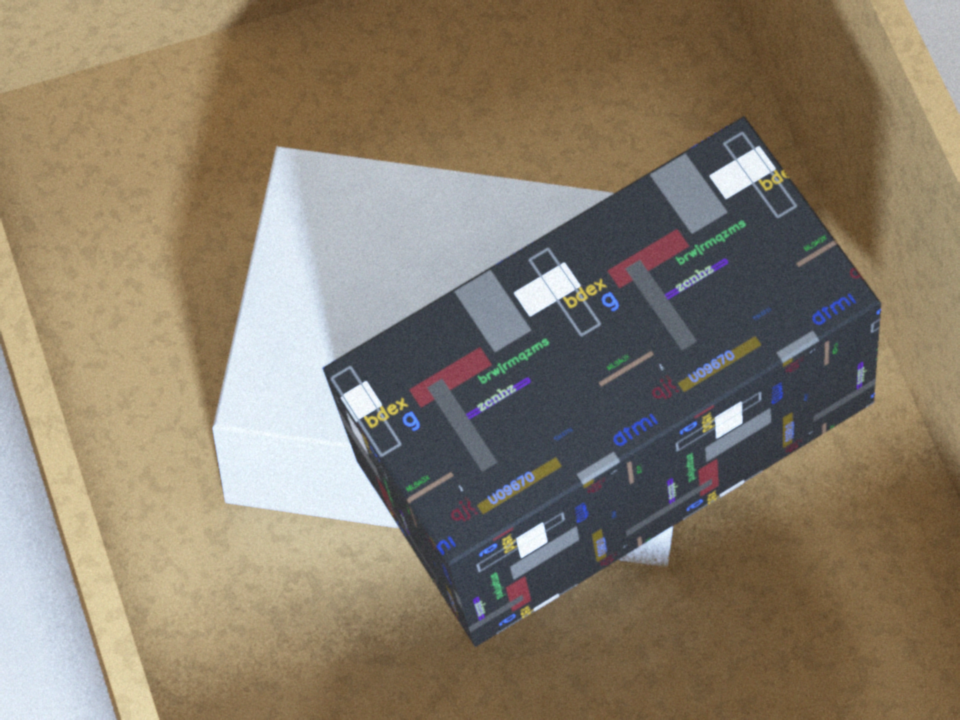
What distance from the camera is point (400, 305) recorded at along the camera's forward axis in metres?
0.899

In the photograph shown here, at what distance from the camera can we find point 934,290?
888 mm

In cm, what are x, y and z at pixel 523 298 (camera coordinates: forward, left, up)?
(81.7, -1.1, 1.6)

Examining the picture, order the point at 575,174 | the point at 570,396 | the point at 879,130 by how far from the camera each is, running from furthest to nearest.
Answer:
the point at 575,174, the point at 879,130, the point at 570,396

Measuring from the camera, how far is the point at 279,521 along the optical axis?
0.923 metres

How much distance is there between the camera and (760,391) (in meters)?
0.814

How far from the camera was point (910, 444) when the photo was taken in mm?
934

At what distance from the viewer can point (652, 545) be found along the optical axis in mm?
903

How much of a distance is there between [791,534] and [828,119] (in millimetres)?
124

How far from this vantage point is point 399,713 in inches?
35.21

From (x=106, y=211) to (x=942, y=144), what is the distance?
270 mm

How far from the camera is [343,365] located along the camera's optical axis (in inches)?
32.09

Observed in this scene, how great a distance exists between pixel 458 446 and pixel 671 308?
65 mm

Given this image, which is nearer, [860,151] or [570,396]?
[570,396]

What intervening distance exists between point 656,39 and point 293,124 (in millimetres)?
118

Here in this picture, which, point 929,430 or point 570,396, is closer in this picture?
point 570,396

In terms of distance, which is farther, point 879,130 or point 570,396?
point 879,130

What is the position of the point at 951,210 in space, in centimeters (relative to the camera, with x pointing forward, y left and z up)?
(85.2, -12.7, 4.0)

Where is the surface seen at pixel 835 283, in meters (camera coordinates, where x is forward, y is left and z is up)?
(0.811, -0.091, 0.020)

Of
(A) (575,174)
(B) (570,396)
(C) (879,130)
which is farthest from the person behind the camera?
(A) (575,174)

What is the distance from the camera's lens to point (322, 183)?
91.8 centimetres

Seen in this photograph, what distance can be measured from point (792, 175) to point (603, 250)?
172mm

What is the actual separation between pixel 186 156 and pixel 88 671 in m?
0.172
